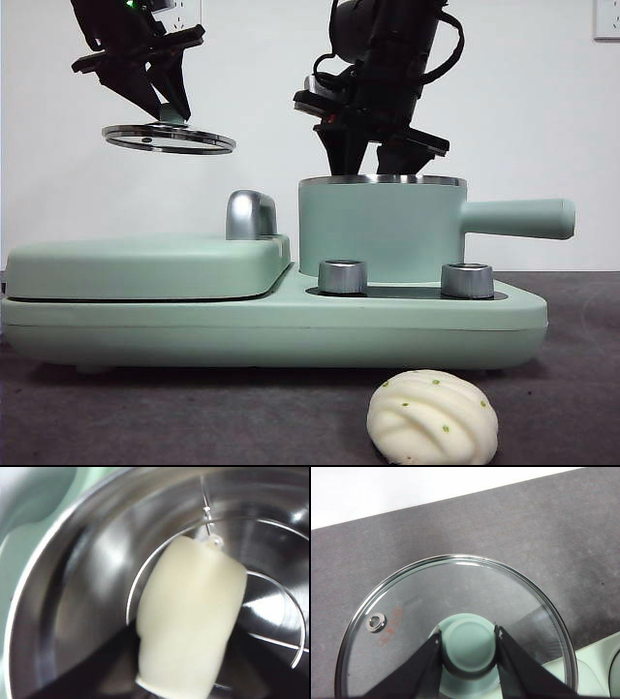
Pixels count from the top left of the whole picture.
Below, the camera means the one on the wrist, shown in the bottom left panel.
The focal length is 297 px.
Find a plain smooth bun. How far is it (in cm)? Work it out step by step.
Pixel: (190, 615)
Opposite edges: (138, 602), (230, 634)
Span in pixels = √((230 - 138)² + (634 - 602)²) = 97 px
Real span ≈ 3.2 cm
Depth = focal length × real span / span in pixels = 297 × 3.2 / 97 = 9.8 cm
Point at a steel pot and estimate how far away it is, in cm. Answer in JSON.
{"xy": [90, 530], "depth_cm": 9.8}
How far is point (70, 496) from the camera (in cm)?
14.2
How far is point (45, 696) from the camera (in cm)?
7.1
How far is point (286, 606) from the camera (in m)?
0.16
